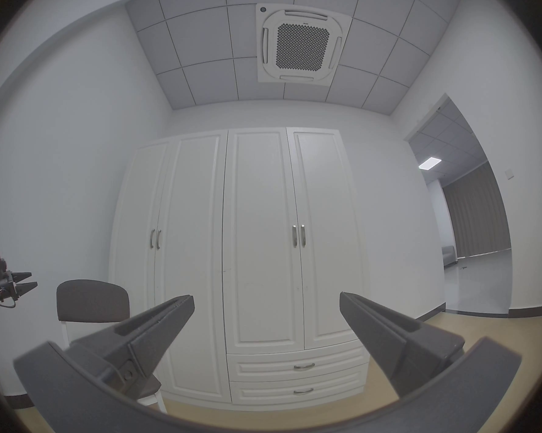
The real-world distance between the spot at <368, 153> and the spot at <165, 99> is approximately 2.73m.
The real-world distance between the spot at <367, 99> and the spot at <296, 136> is approximately 1.95m.
The real-world distance between the spot at <328, 121> and the spot at <157, 121> is approximately 2.16m.
Seen from the camera, the spot at <296, 136> lies at a depth of 1.00m.
The nearer to the camera, of the spot at <165, 99> and the spot at <367, 99>, is the spot at <165, 99>.
From the viewpoint of this photo, the spot at <140, 171> is 0.87m away.
